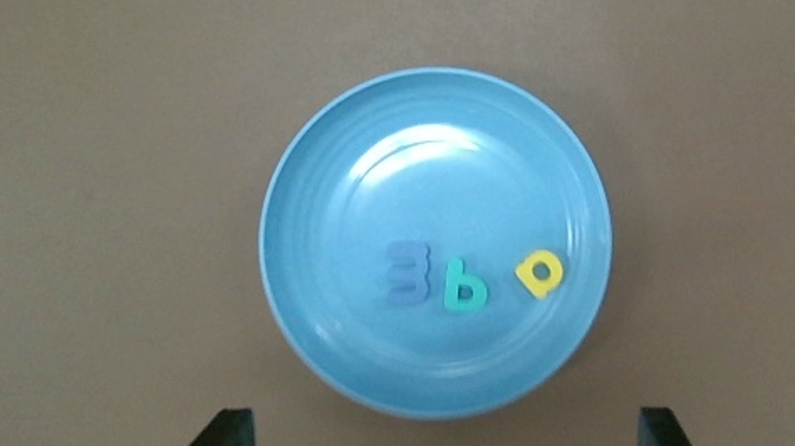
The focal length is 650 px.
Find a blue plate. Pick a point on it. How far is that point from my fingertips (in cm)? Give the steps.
Where the fingertips would meet: at (449, 422), depth ≈ 16.4 cm
Blue plate: at (438, 220), depth ≈ 38.5 cm
Ahead = object depth - fingertip depth = 38.5 - 16.4 = 22.1 cm
Right of the fingertips ≈ -2.0 cm
Down from the fingertips ≈ -3.6 cm
Straight-line distance = √(ahead² + right² + down²) = √(22.1² + (-2.0)² + (-3.6)²) = 22.5 cm
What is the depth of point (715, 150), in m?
0.40
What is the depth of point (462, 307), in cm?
38.1
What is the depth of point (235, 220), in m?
0.38
